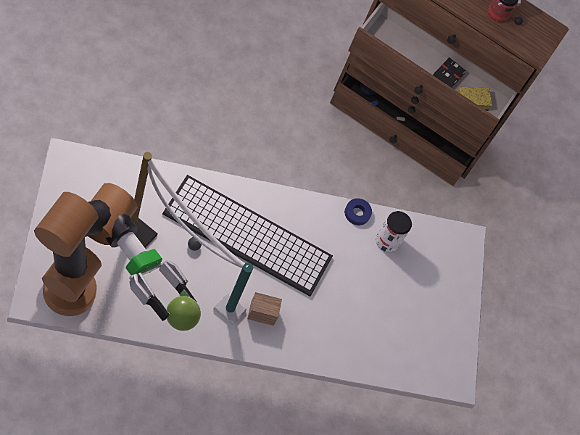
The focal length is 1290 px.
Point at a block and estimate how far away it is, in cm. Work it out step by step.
Position in the image: (264, 309)
Edges: (250, 305), (279, 312)
Size in the image = √((279 - 250)² + (312 - 305)²) = 30 px
Physical size ≈ 7.4 cm
Depth = focal length × physical size / size in the image = 1290 × 7.4 / 30 = 318.2 cm
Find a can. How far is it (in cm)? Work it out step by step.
Position in the image: (394, 231)
Edges: (382, 224), (404, 238)
Size in the image = √((404 - 382)² + (238 - 224)²) = 26 px
Physical size ≈ 6.5 cm
Depth = focal length × physical size / size in the image = 1290 × 6.5 / 26 = 322.5 cm
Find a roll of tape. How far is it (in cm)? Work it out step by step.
Position in the image: (355, 217)
Edges: (347, 206), (370, 217)
Size in the image = √((370 - 347)² + (217 - 206)²) = 25 px
Physical size ≈ 6.9 cm
Depth = focal length × physical size / size in the image = 1290 × 6.9 / 25 = 356.0 cm
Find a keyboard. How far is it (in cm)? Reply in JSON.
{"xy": [251, 235], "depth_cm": 331.8}
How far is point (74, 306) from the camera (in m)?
3.124
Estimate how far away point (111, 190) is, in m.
2.957
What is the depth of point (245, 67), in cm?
457.5
